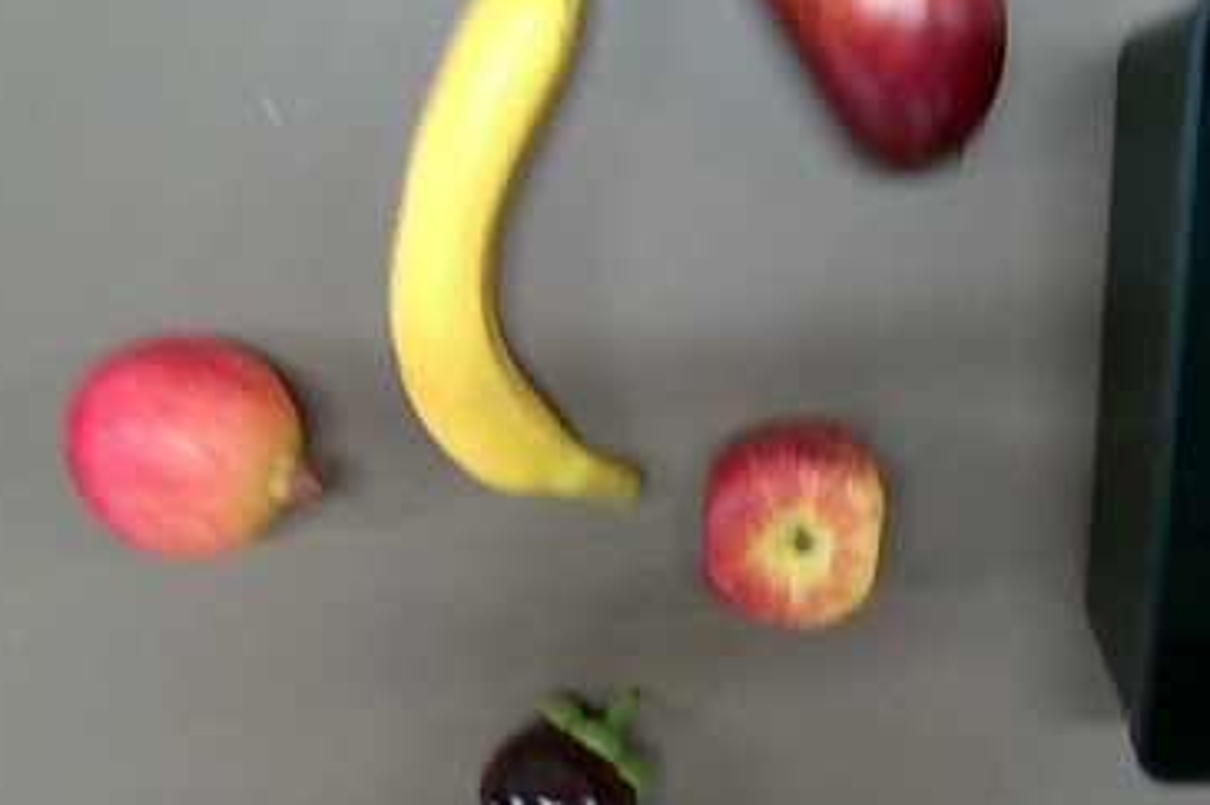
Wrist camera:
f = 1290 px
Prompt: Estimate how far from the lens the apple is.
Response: 0.424 m.

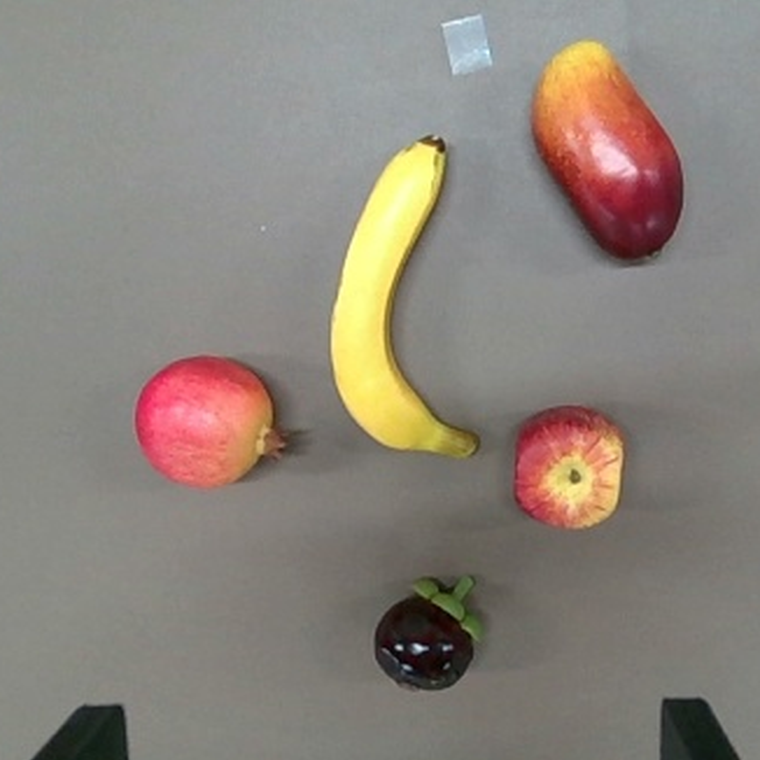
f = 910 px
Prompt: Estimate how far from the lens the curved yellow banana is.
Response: 0.517 m.

